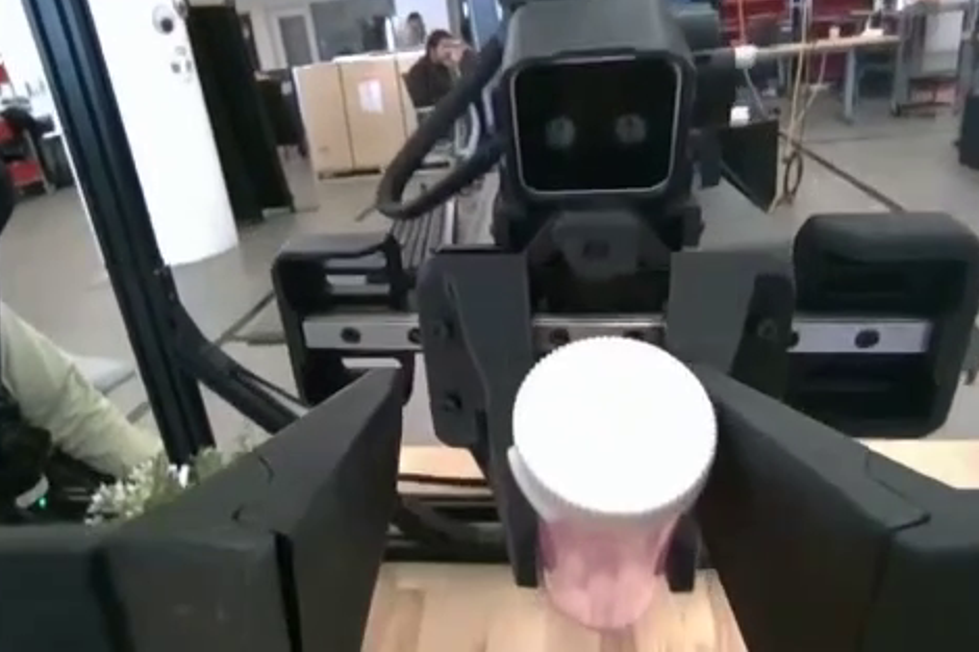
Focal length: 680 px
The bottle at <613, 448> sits 1 inch from the gripper's fingertips.
